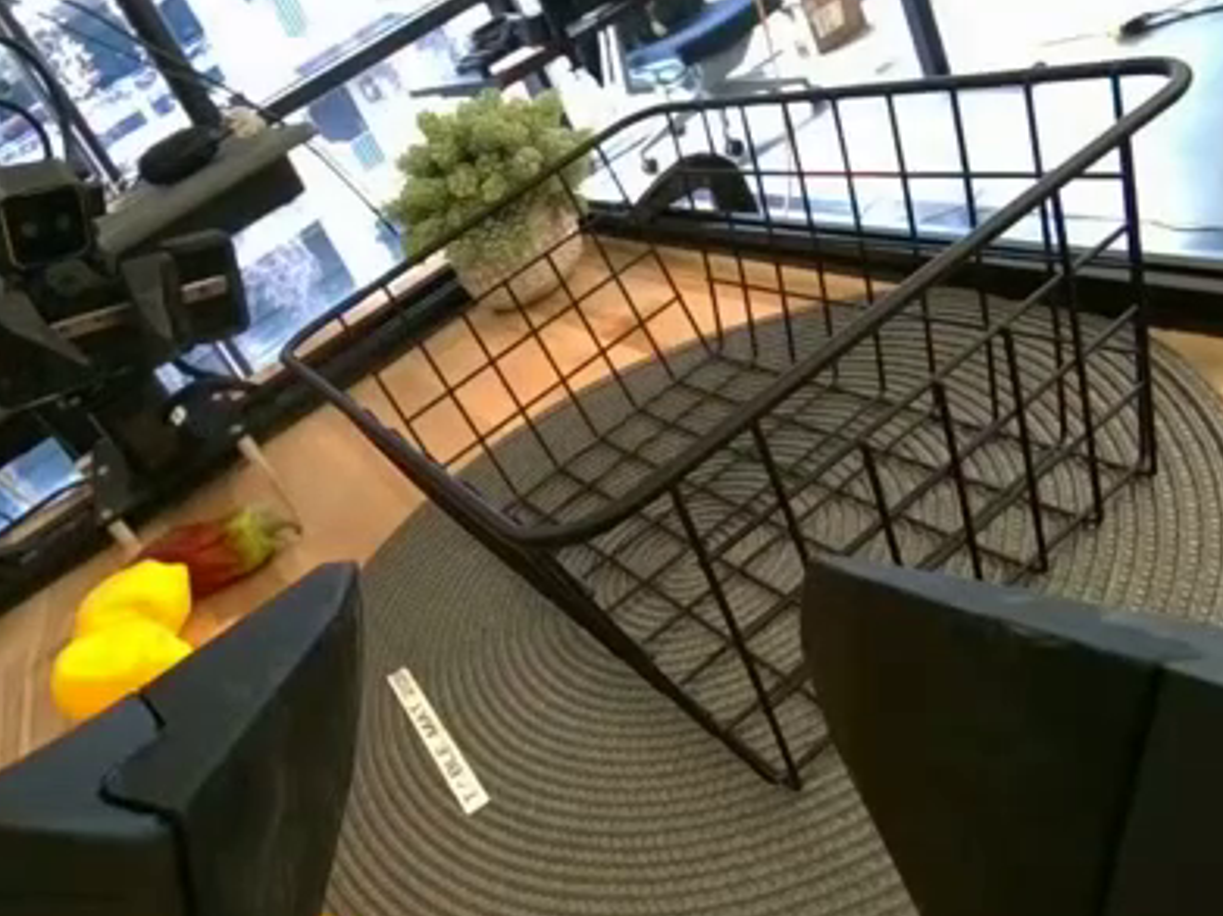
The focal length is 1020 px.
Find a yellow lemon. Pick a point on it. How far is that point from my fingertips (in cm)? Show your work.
Where the fingertips would meet: at (588, 600), depth ≈ 10.9 cm
Yellow lemon: at (123, 654), depth ≈ 48.7 cm
Forward = object depth − fingertip depth = 48.7 − 10.9 = 37.8 cm
Right of the fingertips ≈ -18.7 cm
Down from the fingertips ≈ 9.1 cm
Straight-line distance = √(forward² + right² + down²) = √(37.8² + (-18.7)² + 9.1²) = 43.1 cm
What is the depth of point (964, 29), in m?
2.72
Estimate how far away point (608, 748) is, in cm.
34.1
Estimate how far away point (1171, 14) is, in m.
2.57
